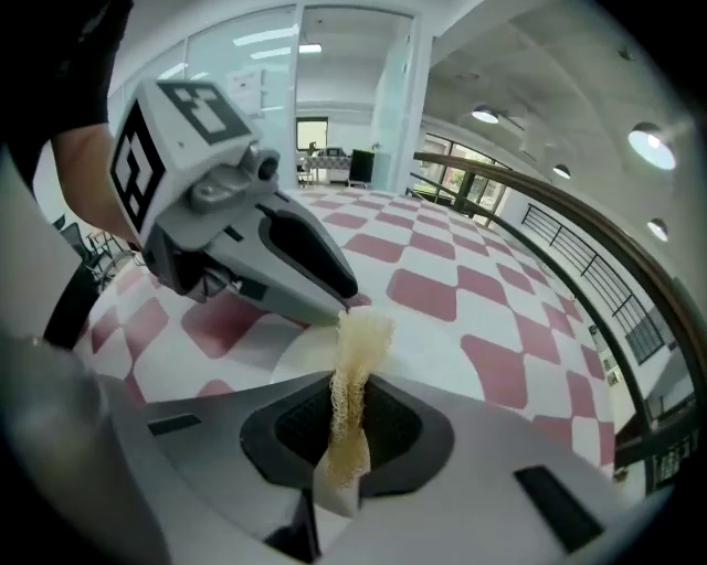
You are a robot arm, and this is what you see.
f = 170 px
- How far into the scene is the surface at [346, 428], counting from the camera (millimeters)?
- approx. 93 mm
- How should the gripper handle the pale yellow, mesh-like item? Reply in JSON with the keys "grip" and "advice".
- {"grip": "gentle but secure", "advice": "Hold it around the middle and avoid pulling hard on its fibres."}
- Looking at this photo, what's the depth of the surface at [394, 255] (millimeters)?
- approx. 241 mm
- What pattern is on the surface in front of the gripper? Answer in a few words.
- Red and white checks
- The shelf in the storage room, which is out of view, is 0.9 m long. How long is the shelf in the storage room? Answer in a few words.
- 0.9 m
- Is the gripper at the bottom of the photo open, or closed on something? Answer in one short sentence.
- It is closed on a pale yellow, fibrous item.
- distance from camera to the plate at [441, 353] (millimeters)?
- approx. 127 mm
